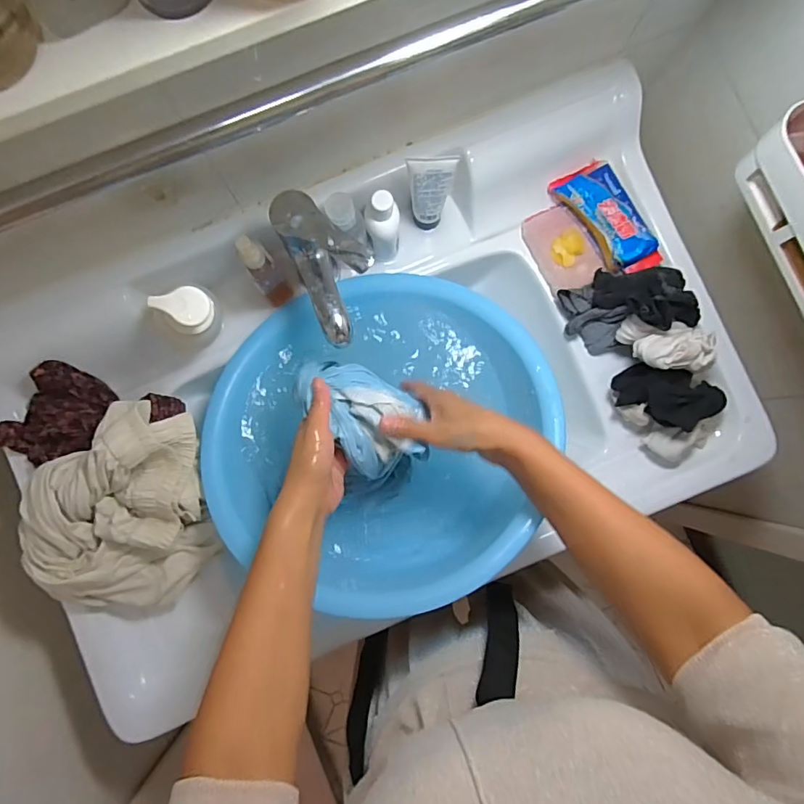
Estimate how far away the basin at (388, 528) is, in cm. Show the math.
Edges: (199, 446), (565, 446)
Actual size ≈ 40.7 cm
Size in pixels = 565 - 199 = 366 px
Focal length ≈ 490 px
Depth = focal length · actual size / size in pixels = 490 · 40.7 / 366 = 54.5 cm
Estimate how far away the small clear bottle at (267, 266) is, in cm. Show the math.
Edges: (239, 236), (286, 302)
Actual size ≈ 8.7 cm
Size in pixels = √((286 - 239)² + (302 - 236)²) = 81 px
Depth = focal length · actual size / size in pixels = 490 · 8.7 / 81 = 52.6 cm
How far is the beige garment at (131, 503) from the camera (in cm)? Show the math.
Edges: (121, 400), (121, 606)
Actual size ≈ 21.4 cm
Size in pixels = 606 - 400 = 206 px
Depth = focal length · actual size / size in pixels = 490 · 21.4 / 206 = 50.9 cm
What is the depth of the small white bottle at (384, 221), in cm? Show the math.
Edges: (382, 189), (382, 262)
Actual size ≈ 8.2 cm
Size in pixels = 262 - 189 = 73 px
Depth = focal length · actual size / size in pixels = 490 · 8.2 / 73 = 55.0 cm
